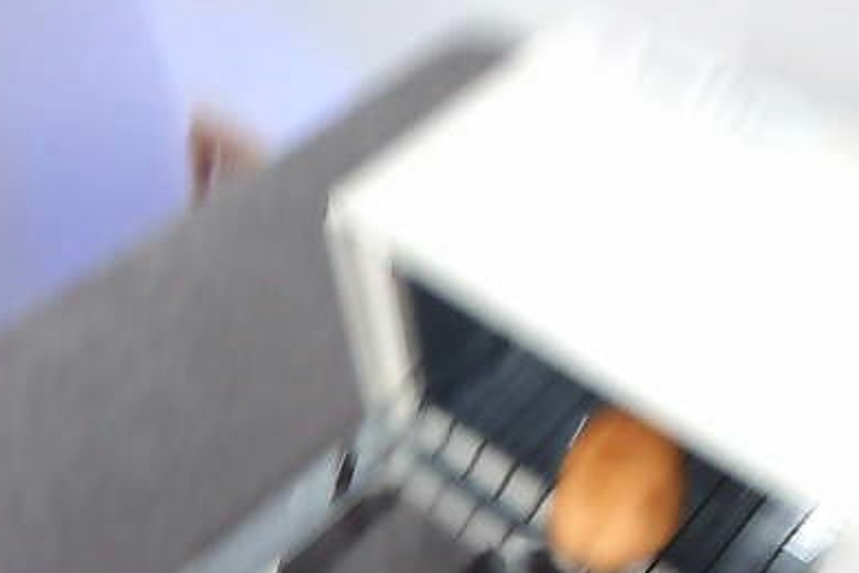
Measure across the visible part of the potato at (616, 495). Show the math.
Actual span ≈ 6.3 cm
Edges: (557, 476), (681, 517)
Span in the image = √((681 − 557)² + (517 − 476)²) = 131 px
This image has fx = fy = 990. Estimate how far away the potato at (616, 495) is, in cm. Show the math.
Distance from the camera = focal length × actual span / span in the image = 990 × 6.3 / 131 = 47.6 cm
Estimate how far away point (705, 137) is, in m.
0.533
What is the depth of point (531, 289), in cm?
46.3
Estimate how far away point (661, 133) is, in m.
0.537
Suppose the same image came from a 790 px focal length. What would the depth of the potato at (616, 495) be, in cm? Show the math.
Distance from the camera = focal length × actual span / span in the image = 790 × 6.3 / 131 = 38.0 cm
